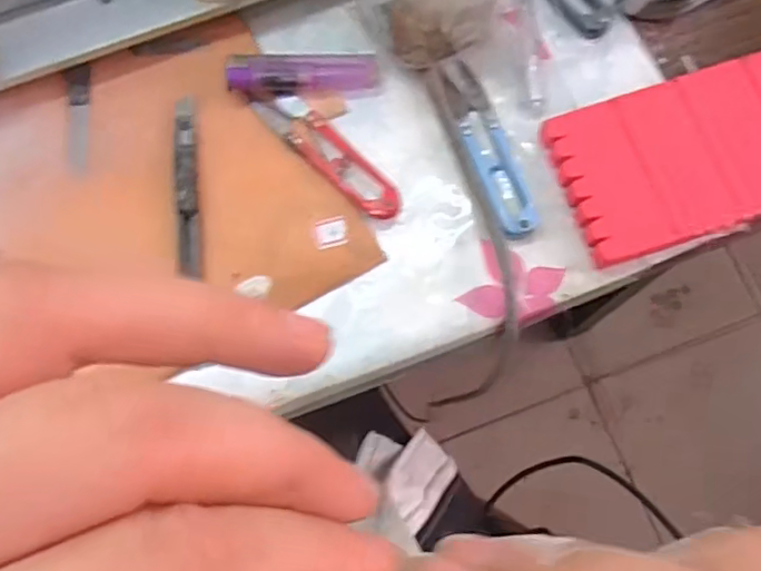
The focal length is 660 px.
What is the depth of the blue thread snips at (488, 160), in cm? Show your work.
Endpoints: (449, 59), (528, 235)
Real size ≈ 9.8 cm
Apparent size = √((528 - 449)² + (235 - 59)²) = 193 px
Distance = focal length · real size / apparent size = 660 · 9.8 / 193 = 33.5 cm
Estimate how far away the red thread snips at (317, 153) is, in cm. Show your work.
Endpoints: (268, 100), (395, 218)
Real size ≈ 8.7 cm
Apparent size = √((395 - 268)² + (218 - 100)²) = 173 px
Distance = focal length · real size / apparent size = 660 · 8.7 / 173 = 33.2 cm
